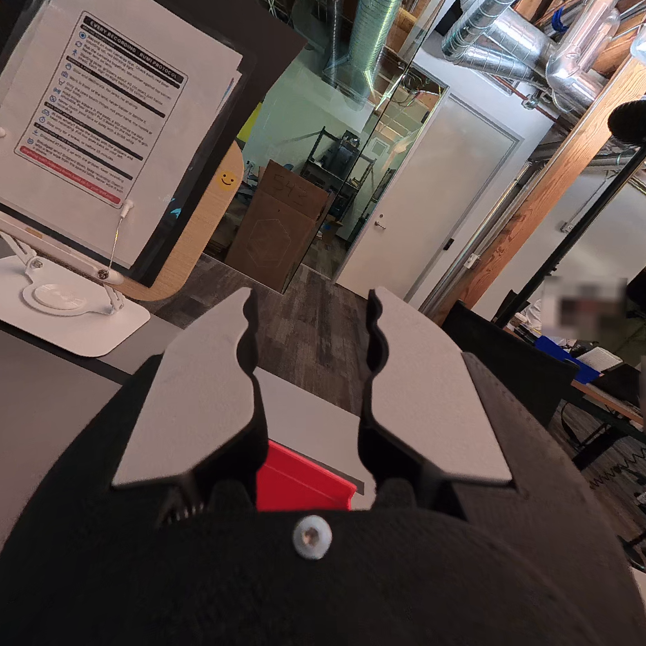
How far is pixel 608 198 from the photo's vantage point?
1.462m

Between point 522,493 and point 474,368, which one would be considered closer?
point 522,493

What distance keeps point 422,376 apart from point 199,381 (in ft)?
0.186

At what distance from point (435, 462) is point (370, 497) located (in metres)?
0.517

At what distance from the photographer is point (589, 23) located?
2.224 metres

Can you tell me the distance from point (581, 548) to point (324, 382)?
2.107m

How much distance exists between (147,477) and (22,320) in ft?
1.709

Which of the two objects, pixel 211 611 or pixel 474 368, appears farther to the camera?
pixel 474 368

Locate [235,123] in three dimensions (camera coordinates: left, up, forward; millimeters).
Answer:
(108, 245, 389)

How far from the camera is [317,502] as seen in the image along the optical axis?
37.0cm

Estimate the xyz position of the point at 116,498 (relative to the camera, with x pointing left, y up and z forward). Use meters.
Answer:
(0.037, -0.031, 0.060)

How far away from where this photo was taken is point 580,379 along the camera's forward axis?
6.306ft

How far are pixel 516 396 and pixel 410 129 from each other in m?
3.791

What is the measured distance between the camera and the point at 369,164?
456.8 cm

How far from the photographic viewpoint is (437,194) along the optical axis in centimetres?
380.6

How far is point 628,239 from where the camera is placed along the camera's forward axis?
4490 mm

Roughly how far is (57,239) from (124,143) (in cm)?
13.8

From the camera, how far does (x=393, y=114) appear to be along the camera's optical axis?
4.054m

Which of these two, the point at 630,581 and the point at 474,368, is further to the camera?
the point at 474,368

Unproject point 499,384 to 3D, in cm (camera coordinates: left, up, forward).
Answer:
(-4.4, -1.5, 8.4)

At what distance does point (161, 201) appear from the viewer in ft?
1.279
